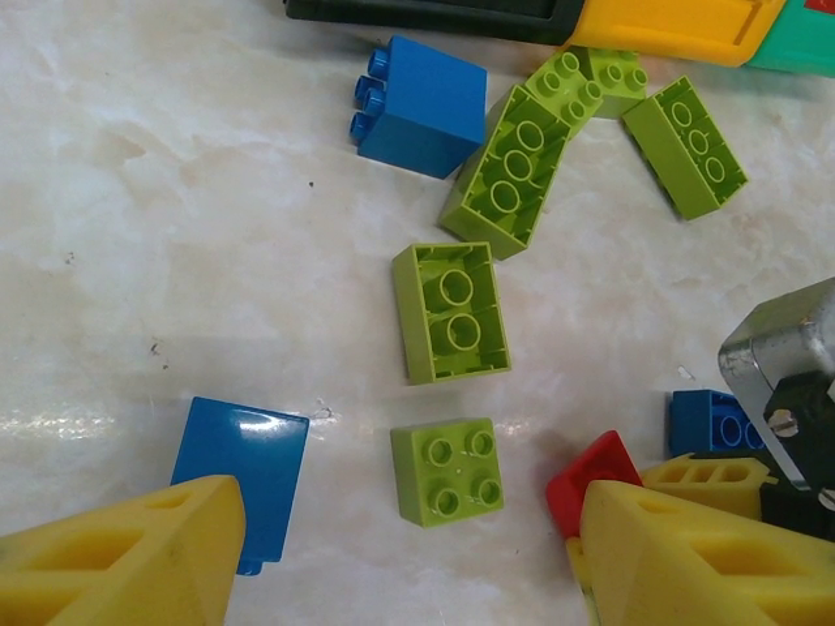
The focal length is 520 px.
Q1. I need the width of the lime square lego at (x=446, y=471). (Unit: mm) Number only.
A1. 36

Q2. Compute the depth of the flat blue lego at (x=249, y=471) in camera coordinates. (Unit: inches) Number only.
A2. 5.4

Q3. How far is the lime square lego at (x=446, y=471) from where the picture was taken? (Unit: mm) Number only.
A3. 171

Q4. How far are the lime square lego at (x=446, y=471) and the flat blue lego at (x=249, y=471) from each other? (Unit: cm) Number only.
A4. 6.6

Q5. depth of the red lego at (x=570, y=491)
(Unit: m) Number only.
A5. 0.188

